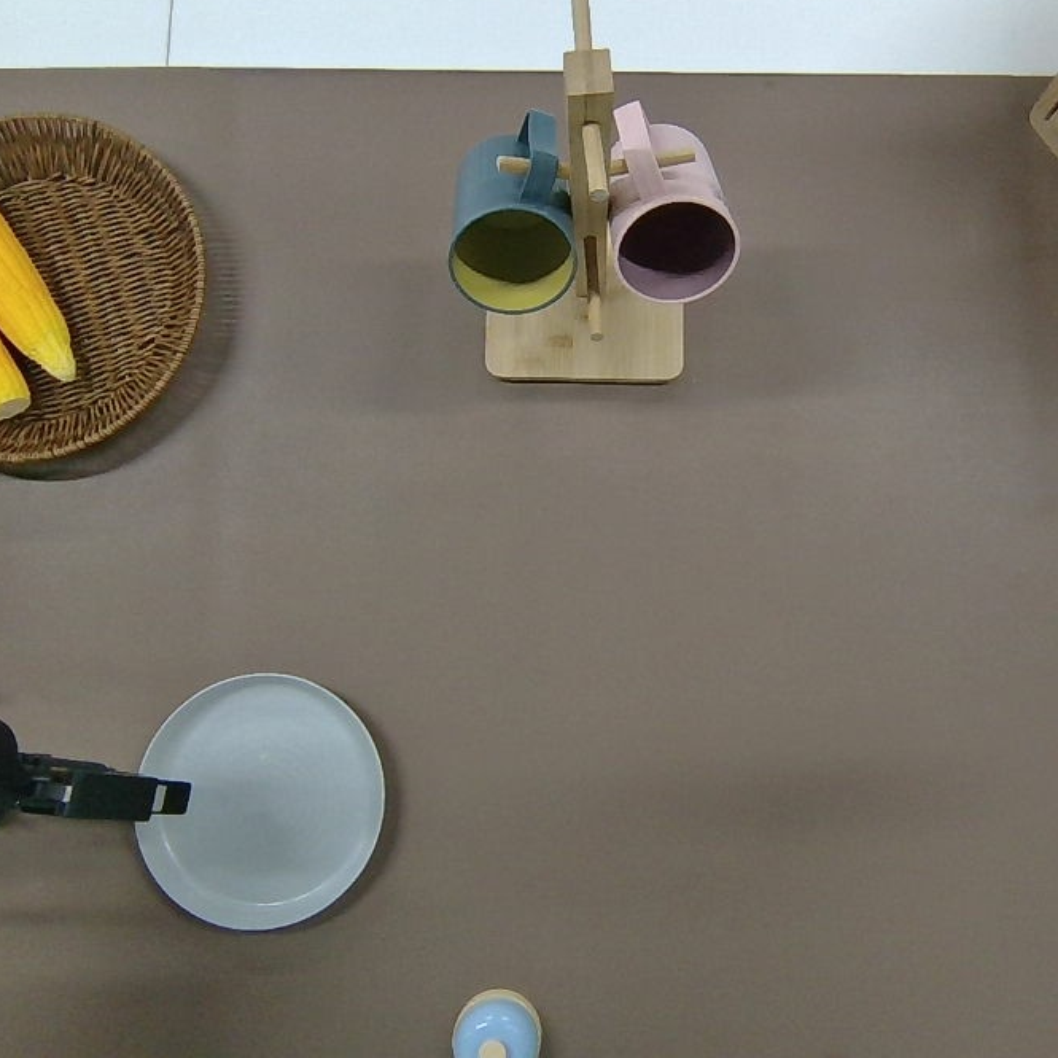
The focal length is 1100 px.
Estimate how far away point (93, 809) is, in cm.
66.3
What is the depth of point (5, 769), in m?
0.652
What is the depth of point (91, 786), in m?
0.664
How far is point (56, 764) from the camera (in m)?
0.693
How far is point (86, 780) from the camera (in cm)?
66.1
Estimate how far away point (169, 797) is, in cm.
72.9
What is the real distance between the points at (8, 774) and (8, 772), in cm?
0.1
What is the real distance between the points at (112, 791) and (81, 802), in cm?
1.9
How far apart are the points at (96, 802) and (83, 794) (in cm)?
1.1
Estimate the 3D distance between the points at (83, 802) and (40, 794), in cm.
3.3
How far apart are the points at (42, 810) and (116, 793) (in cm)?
5.2
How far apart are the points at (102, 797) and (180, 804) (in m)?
0.070
